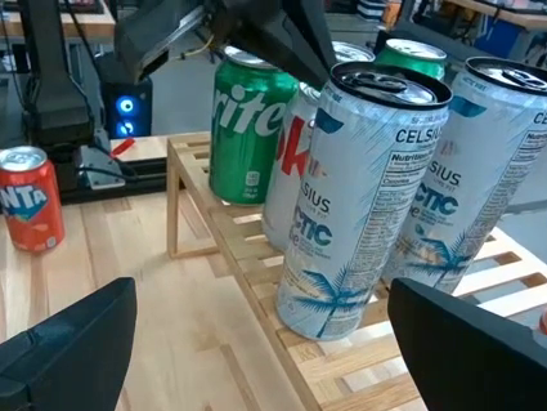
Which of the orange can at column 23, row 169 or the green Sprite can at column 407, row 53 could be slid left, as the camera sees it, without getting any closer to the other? the orange can
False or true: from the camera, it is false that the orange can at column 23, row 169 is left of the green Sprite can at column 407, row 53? false
